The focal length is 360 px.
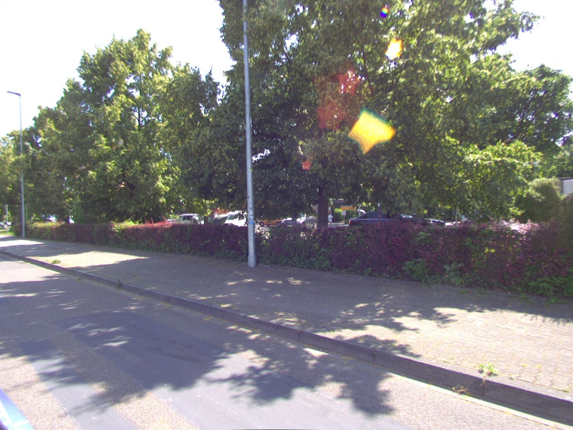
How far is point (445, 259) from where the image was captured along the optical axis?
6368 mm

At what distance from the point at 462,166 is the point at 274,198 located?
4916mm

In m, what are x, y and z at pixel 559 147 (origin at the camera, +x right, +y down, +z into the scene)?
(12.98, -3.11, 17.40)

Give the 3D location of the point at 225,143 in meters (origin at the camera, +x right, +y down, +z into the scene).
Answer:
(-1.70, -1.91, 9.81)

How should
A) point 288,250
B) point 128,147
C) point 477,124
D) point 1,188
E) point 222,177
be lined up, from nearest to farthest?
point 477,124
point 288,250
point 222,177
point 128,147
point 1,188

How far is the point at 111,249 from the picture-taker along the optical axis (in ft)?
48.7

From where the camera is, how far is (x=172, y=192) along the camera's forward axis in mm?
17175

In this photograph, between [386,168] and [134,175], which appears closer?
[386,168]

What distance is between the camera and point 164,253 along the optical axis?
1230cm

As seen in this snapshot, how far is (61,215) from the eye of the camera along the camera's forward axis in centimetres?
2670

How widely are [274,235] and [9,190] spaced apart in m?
39.1

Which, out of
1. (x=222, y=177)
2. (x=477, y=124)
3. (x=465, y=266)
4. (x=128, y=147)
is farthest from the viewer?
(x=128, y=147)

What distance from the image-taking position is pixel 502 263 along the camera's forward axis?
581 centimetres

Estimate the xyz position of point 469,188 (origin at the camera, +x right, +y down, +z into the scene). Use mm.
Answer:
(4287, -598, 8532)

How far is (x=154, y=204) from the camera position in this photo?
16904 millimetres

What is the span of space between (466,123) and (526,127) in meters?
13.3

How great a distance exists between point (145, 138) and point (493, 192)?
52.8 ft

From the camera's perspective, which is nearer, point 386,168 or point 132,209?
point 386,168

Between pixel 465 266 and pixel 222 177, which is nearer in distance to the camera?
pixel 465 266

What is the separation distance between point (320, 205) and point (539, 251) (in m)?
6.25

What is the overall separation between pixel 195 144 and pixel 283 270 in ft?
14.6

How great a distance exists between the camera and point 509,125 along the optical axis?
7.17 meters

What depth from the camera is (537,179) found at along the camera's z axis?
1091 cm
